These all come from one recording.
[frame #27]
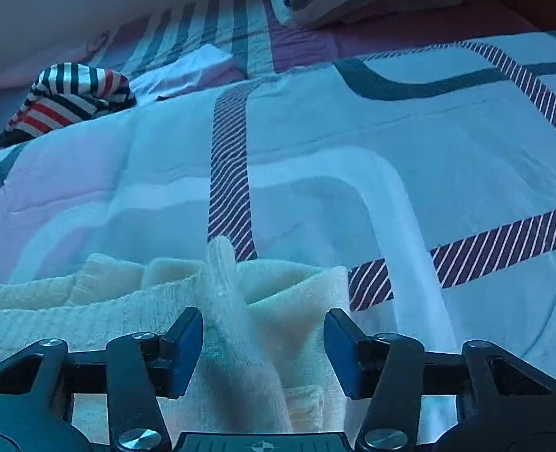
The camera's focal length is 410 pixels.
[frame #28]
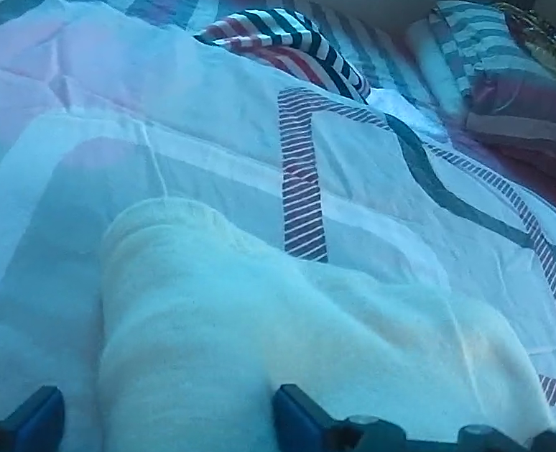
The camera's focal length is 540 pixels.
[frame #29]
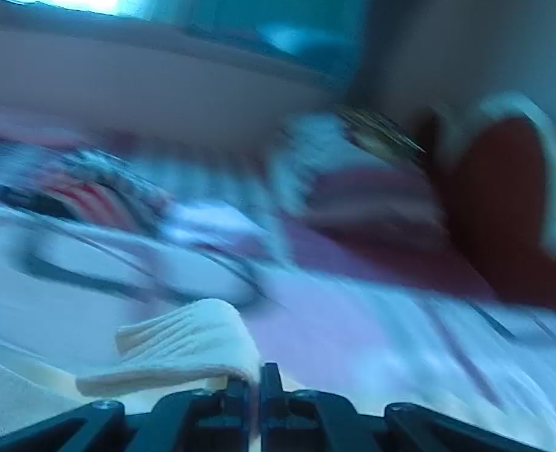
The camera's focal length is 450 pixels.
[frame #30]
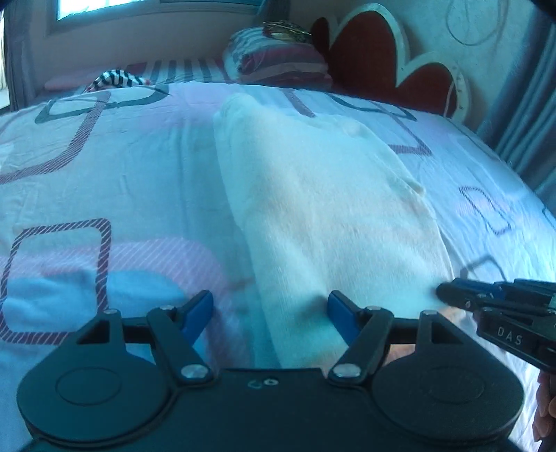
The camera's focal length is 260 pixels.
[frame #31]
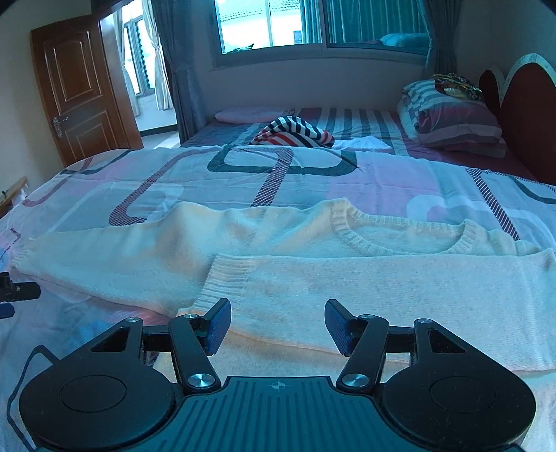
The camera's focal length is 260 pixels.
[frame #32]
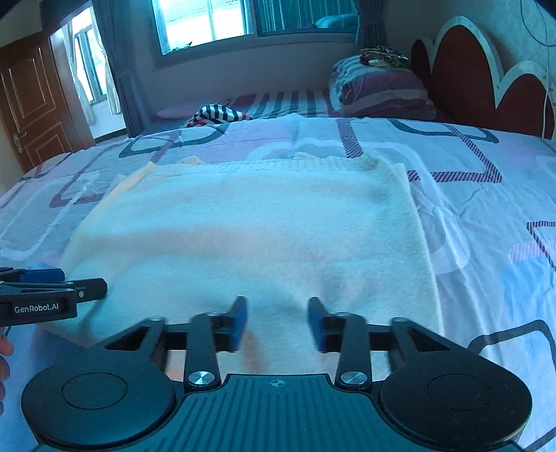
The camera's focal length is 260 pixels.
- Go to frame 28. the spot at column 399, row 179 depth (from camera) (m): 0.38
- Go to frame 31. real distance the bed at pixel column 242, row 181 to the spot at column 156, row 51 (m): 4.05
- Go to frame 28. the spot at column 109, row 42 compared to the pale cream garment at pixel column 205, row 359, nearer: pale cream garment at pixel column 205, row 359
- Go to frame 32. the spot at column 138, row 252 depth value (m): 0.23
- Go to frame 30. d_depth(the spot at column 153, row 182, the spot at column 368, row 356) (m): 0.15
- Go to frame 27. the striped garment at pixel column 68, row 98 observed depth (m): 0.76
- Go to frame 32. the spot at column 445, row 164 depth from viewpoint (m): 0.30
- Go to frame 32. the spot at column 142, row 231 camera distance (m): 0.25
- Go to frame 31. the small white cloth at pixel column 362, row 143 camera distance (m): 1.03
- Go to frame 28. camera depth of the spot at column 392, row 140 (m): 0.42
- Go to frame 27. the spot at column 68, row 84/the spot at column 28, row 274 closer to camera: spot at column 28, row 274
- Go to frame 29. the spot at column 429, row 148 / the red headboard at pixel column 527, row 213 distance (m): 0.65
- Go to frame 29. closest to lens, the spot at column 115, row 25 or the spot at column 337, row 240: spot at column 337, row 240
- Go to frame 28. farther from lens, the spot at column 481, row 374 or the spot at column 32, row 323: spot at column 481, row 374
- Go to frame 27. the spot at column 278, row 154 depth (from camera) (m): 0.26
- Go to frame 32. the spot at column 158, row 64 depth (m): 1.56
